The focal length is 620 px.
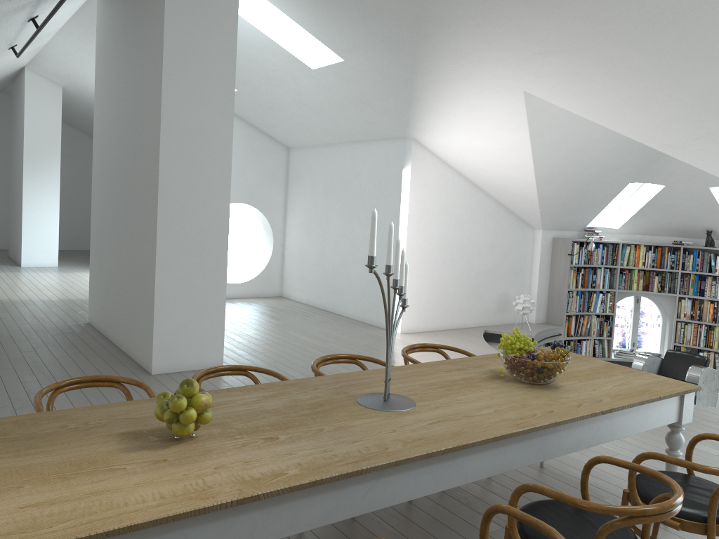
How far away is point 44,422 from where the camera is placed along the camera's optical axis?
2.32m

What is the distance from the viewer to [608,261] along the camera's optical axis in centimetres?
989

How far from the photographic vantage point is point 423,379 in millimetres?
3220

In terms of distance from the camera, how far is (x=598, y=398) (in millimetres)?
3062

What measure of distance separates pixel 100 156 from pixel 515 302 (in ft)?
19.5

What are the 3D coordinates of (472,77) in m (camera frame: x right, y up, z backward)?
(1.10, 1.70, -6.10)

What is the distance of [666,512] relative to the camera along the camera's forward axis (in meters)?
2.11

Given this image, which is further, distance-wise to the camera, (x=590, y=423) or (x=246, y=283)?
(x=246, y=283)

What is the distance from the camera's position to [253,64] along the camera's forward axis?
313 inches

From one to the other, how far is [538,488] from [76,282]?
10.7 m

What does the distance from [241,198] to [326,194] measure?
1.56m

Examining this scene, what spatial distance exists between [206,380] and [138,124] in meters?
2.62

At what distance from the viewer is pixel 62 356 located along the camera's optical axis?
6.25 m

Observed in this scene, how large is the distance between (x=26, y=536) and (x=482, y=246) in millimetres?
8038

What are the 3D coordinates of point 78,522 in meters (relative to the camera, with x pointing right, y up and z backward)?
(-0.74, -0.72, -1.64)

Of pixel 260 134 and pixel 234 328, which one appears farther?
pixel 260 134

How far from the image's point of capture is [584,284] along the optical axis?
9.84 m

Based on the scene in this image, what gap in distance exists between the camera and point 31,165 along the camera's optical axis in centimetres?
1298

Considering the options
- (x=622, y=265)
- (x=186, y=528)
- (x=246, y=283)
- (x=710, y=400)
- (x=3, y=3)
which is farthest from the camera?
(x=246, y=283)

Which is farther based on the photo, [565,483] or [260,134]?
[260,134]

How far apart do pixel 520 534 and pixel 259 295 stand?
28.8ft

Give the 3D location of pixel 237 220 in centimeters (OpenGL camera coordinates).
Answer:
(-350, 89, -1789)

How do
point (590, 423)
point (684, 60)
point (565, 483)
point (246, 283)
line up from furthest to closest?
point (246, 283), point (684, 60), point (565, 483), point (590, 423)
